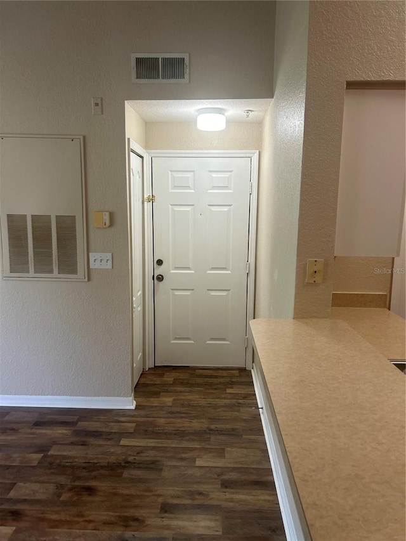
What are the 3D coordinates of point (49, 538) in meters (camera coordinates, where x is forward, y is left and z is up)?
(1.69, 0.74, -1.29)

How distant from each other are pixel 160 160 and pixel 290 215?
1784 millimetres

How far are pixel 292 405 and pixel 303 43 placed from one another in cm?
156

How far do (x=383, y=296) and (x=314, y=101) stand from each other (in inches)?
49.8

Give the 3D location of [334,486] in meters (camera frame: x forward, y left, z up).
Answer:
(0.73, -0.27, -0.45)

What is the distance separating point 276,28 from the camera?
2338 mm

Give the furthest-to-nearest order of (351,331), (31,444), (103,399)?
(103,399)
(31,444)
(351,331)

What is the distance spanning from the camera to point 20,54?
244cm

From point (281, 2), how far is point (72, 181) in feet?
5.89

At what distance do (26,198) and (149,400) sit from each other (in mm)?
1846

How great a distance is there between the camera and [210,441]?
2.38m

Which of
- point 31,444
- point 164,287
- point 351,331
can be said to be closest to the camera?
point 351,331

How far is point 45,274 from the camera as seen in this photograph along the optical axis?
2.66 m

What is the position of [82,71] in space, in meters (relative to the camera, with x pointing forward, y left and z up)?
(2.45, 0.84, 1.39)

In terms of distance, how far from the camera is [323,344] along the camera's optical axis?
1.46 m

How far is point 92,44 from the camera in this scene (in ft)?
7.92

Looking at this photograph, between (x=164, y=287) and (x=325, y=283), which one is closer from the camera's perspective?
(x=325, y=283)

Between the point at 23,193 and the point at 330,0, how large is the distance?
2.23m

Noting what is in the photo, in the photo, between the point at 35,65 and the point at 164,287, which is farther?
the point at 164,287

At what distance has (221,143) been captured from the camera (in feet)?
10.5

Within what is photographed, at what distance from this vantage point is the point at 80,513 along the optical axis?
182cm

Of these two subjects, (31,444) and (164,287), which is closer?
(31,444)

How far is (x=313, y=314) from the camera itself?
1751 mm
